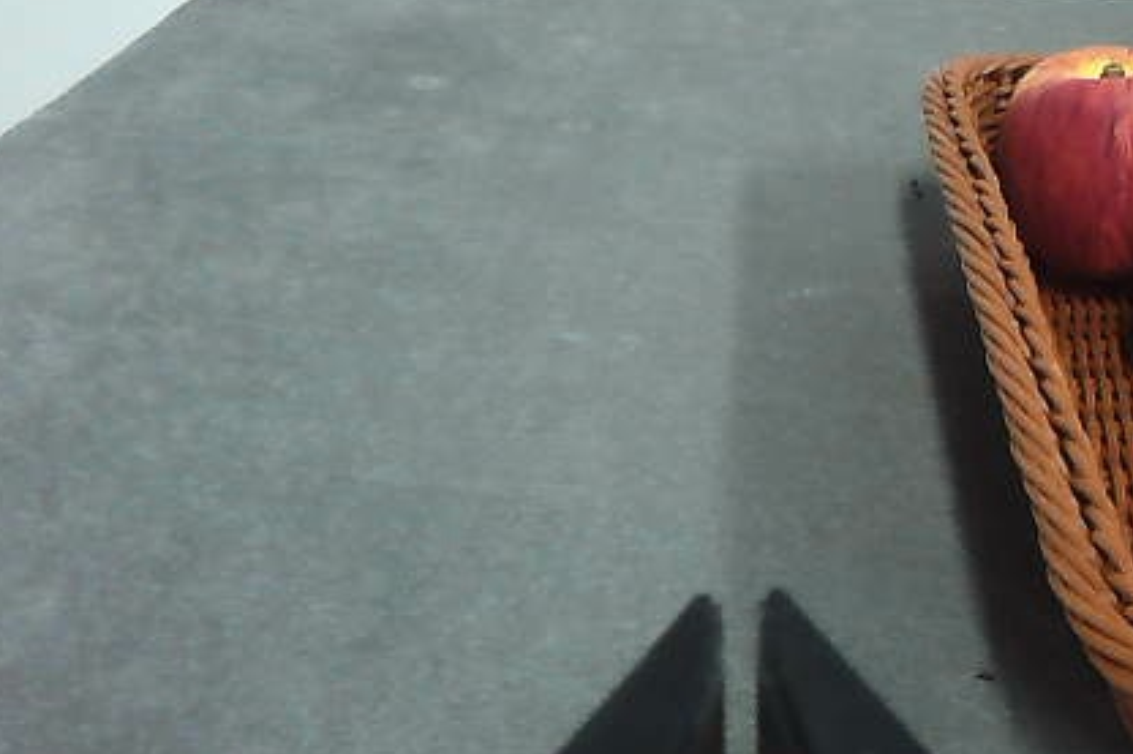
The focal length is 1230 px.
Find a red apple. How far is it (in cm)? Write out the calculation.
Location: (1112, 153)
Endpoints: (1112, 47), (1112, 276)
Apparent size = 276 - 47 = 229 px
Actual size ≈ 7.2 cm
Depth = focal length * actual size / apparent size = 1230 * 7.2 / 229 = 38.7 cm
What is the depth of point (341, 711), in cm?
25.4
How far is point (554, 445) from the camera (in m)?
0.333
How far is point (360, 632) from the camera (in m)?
0.272
